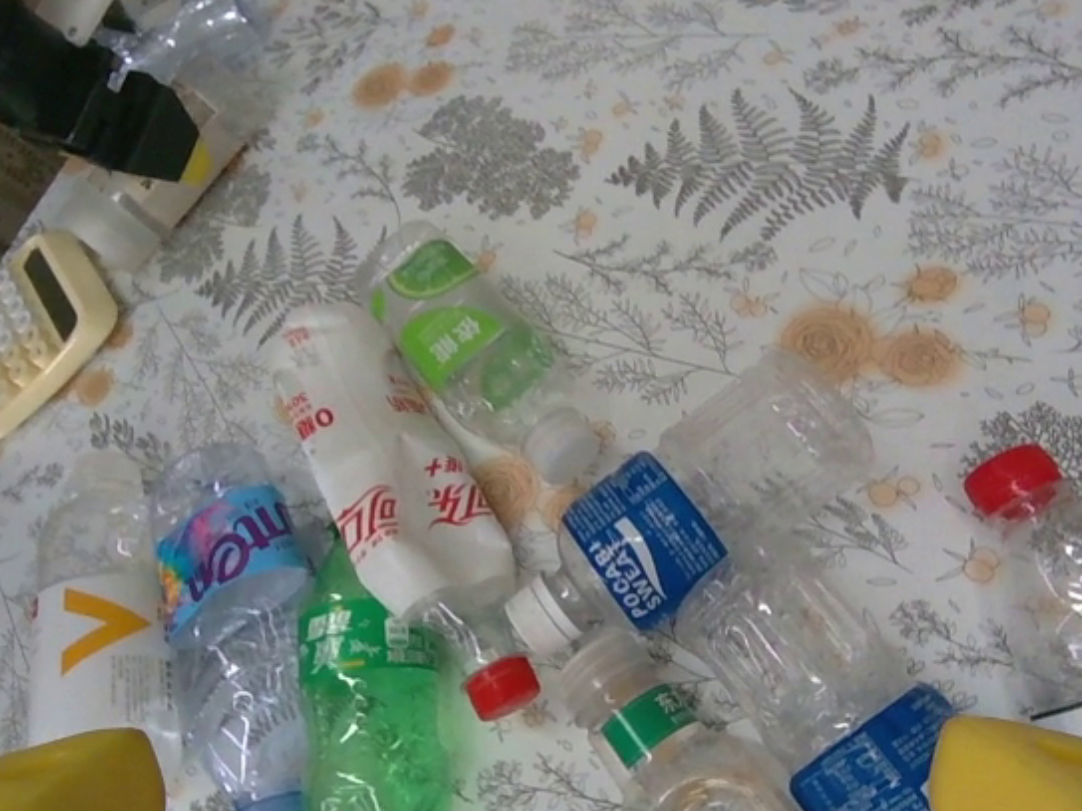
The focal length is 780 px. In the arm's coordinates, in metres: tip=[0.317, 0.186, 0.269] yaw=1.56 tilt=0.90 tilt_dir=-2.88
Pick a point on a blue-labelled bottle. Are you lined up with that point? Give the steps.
Blue-labelled bottle: at (644, 546)
Spot straight below the gripper: (734, 791)
Error right in the picture ≈ -0.023 m
Error up in the picture ≈ 0.088 m
Picture right, in the arm's axes = (cos(yaw), sin(yaw)) = (cos(1.56), sin(1.56)) = (0.011, 1.000)
Picture up, in the arm's axes = (-sin(yaw), cos(yaw)) = (-1.000, 0.011)
Move = error right × picture right + error up × picture up = -0.023 × (0.011, 1.000) + 0.088 × (-1.000, 0.011) = (-0.088, -0.022) m
Target = tip + move = (0.317, 0.186) + (-0.088, -0.022) = (0.229, 0.164) m
Length of the move = √((-0.088)² + (-0.022)²) = 0.091 m
Lined up (within 0.02 m)? 0.091 ≥ 0.02, so no
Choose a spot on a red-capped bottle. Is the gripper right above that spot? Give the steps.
Red-capped bottle: at (1041, 527)
Spot straight below the gripper: (734, 791)
Error right in the picture ≈ 0.125 m
Error up in the picture ≈ 0.091 m
Picture right, in the arm's axes = (cos(yaw), sin(yaw)) = (cos(1.56), sin(1.56)) = (0.011, 1.000)
Picture up, in the arm's axes = (-sin(yaw), cos(yaw)) = (-1.000, 0.011)
Move = error right × picture right + error up × picture up = 0.125 × (0.011, 1.000) + 0.091 × (-1.000, 0.011) = (-0.090, 0.126) m
Target = tip + move = (0.317, 0.186) + (-0.090, 0.126) = (0.227, 0.312) m
Length of the move = √((-0.090)² + 0.126²) = 0.155 m
Lined up (within 0.02 m)? 0.155 ≥ 0.02, so no
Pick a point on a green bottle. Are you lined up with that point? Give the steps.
Green bottle: at (361, 706)
Spot straight below the gripper: (734, 791)
Error right in the picture ≈ -0.148 m
Error up in the picture ≈ 0.035 m
Picture right, in the arm's axes = (cos(yaw), sin(yaw)) = (cos(1.56), sin(1.56)) = (0.011, 1.000)
Picture up, in the arm's axes = (-sin(yaw), cos(yaw)) = (-1.000, 0.011)
Move = error right × picture right + error up × picture up = -0.148 × (0.011, 1.000) + 0.035 × (-1.000, 0.011) = (-0.037, -0.148) m
Target = tip + move = (0.317, 0.186) + (-0.037, -0.148) = (0.280, 0.038) m
Length of the move = √((-0.037)² + (-0.148)²) = 0.153 m
Lined up (within 0.02 m)? 0.153 ≥ 0.02, so no
